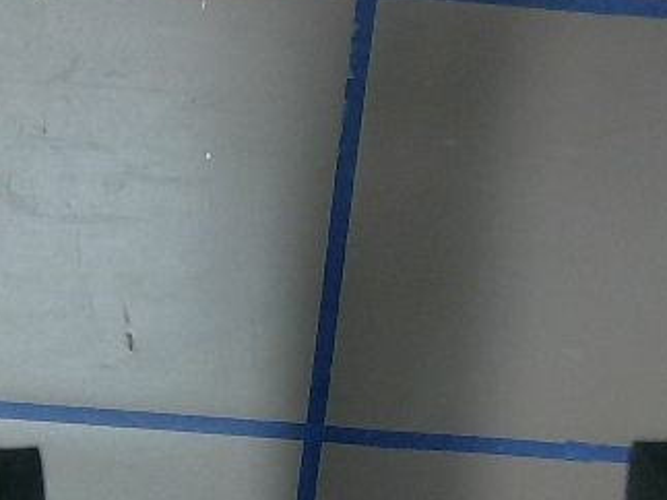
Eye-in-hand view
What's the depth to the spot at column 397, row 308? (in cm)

50.9 cm

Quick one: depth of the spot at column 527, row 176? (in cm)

49.5 cm

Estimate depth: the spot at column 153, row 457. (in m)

0.522 m

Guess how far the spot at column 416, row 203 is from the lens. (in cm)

49.4 cm

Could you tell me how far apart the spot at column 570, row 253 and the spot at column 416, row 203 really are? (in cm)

8.5 cm

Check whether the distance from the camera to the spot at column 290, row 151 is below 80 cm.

yes

